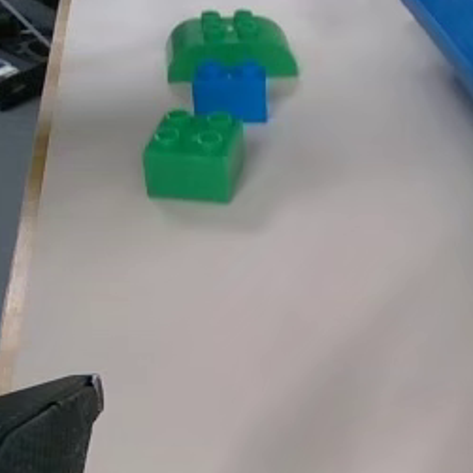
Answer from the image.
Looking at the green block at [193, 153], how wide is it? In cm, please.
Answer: About 3.6 centimetres across.
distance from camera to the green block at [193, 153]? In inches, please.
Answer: That's 10.7 inches.
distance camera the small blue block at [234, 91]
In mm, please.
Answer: 316 millimetres from the camera.
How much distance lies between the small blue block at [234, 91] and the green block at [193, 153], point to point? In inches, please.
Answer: It comes to 2.3 inches.
